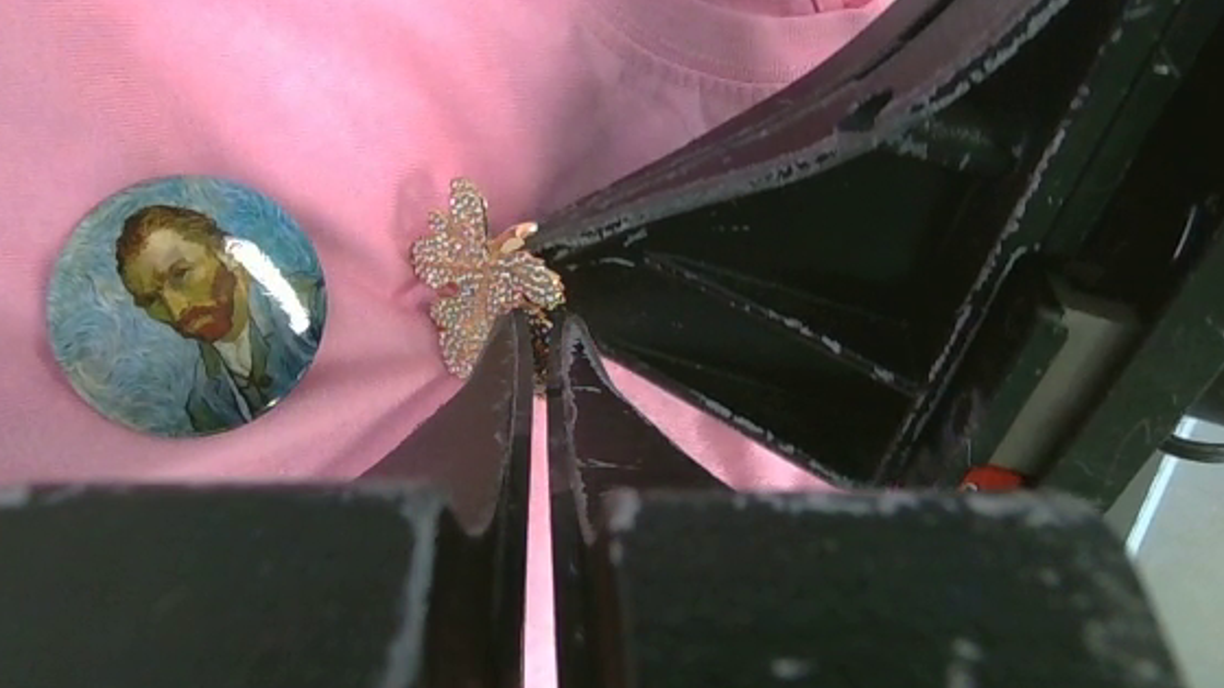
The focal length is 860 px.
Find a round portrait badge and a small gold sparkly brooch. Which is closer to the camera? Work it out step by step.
Round portrait badge: pixel (186, 287), depth ≈ 14.3 cm
Small gold sparkly brooch: pixel (484, 276), depth ≈ 16.3 cm
Depths: 14.3 < 16.3
Closer to the camera: round portrait badge
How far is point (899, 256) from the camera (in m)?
0.14
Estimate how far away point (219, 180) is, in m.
0.15
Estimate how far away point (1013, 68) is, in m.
0.12
